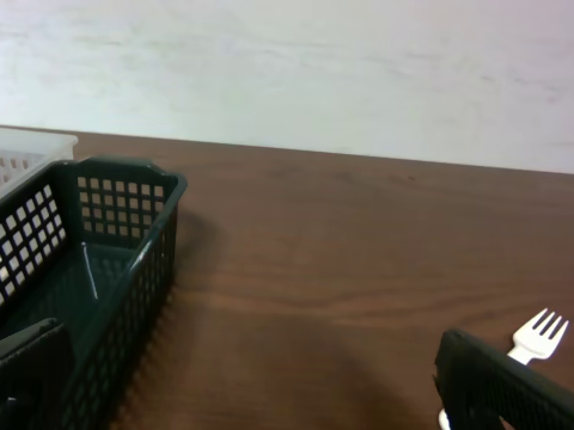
Q: How far off is the spot at x=359, y=308 from whoever took this picture, in cm? Leave out the unit.
A: 34.2
Q: is the spot at x=408, y=345 nearer to camera compared to the spot at x=392, y=251
True or false?
A: True
Q: I'm wondering how far the spot at x=220, y=84 is from the spot at x=300, y=250. Answer in cm. Leave out the unit.
A: 29.3
